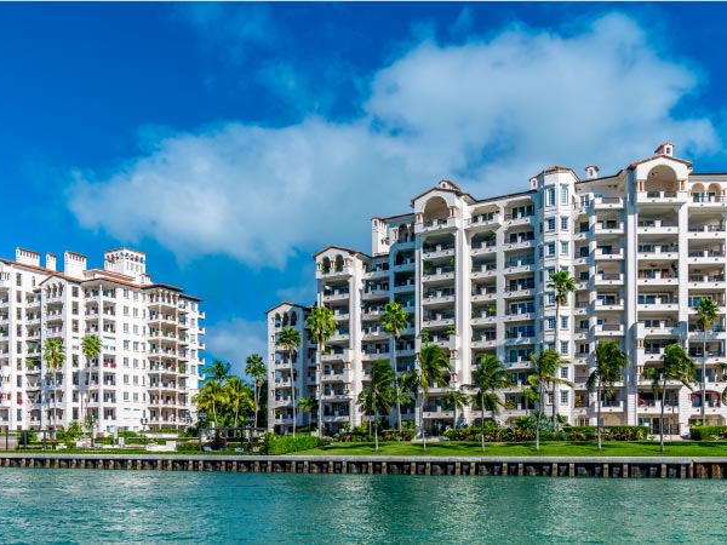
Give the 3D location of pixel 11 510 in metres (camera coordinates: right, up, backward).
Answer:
(-30.04, -20.35, -73.82)

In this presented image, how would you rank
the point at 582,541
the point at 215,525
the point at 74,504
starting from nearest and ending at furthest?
1. the point at 582,541
2. the point at 215,525
3. the point at 74,504

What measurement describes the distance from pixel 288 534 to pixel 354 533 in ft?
15.0

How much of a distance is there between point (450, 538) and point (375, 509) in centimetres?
1464

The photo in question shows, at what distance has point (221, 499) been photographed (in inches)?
3141

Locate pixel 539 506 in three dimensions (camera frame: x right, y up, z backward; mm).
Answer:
(14146, -18825, -68820)

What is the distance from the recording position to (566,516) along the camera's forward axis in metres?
63.8

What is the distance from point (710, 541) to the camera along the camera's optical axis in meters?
53.8

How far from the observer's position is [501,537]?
56.8 meters

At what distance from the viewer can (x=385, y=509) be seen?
70.2 meters

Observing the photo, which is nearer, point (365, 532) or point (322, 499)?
point (365, 532)

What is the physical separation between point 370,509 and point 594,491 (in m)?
22.3

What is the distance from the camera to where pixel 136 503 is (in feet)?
256

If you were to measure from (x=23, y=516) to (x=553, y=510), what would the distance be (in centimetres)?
4256

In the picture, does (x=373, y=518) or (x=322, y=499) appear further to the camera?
(x=322, y=499)

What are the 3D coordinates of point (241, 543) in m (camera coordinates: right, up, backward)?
(-8.11, -18.06, -57.42)

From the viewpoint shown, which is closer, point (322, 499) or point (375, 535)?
point (375, 535)

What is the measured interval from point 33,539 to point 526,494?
41.0 m

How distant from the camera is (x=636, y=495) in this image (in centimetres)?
7401

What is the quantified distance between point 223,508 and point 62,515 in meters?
13.0

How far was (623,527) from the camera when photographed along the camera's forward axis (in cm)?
5874

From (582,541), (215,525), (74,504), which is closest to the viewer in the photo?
(582,541)

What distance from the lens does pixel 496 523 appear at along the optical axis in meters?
61.4
